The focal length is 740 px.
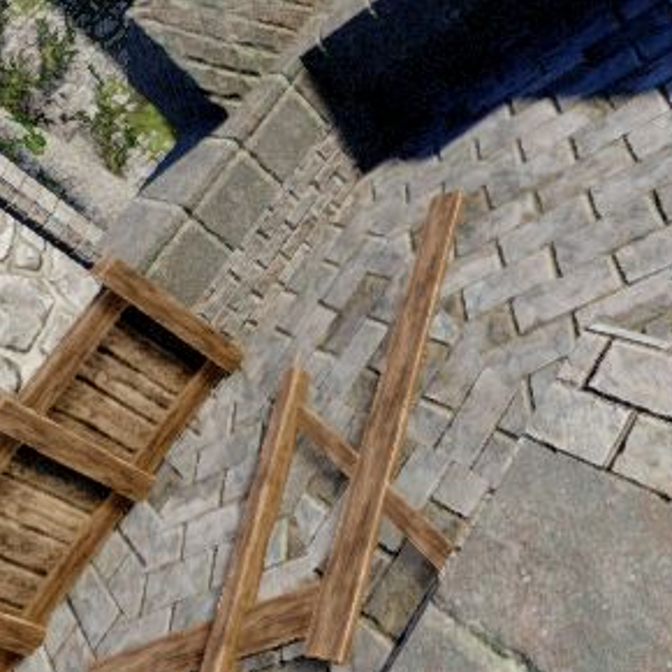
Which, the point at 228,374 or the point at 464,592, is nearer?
the point at 464,592

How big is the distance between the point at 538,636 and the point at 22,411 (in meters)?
3.80

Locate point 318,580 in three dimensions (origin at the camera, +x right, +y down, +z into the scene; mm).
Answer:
(-79, 1256, 3924)

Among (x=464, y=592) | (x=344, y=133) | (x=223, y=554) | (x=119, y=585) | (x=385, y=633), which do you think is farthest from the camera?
(x=344, y=133)

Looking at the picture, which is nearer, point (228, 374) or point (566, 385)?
point (566, 385)

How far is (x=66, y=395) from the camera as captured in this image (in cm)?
501

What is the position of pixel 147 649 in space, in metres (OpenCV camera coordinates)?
(-1.07, 1.79, 4.41)

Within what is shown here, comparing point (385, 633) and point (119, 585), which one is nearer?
point (385, 633)

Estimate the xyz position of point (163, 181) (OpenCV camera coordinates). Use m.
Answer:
(-1.29, -1.18, 5.62)

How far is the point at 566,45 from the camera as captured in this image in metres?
5.08

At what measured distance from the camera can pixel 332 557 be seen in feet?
12.6

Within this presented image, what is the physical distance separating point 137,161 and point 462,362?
35468 millimetres

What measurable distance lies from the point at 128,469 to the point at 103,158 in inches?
1319

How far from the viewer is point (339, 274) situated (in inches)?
210

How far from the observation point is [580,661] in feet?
5.91

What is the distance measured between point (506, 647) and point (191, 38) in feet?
15.0

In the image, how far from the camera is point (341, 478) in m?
4.24

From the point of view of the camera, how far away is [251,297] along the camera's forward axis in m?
5.62

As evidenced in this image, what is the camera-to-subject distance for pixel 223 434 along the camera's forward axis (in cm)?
519

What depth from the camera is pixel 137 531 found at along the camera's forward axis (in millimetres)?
5211

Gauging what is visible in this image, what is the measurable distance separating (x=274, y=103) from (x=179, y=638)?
3.57 m

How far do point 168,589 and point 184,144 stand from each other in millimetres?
3249

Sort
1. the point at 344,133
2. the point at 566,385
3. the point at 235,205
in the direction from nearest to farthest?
the point at 566,385, the point at 235,205, the point at 344,133
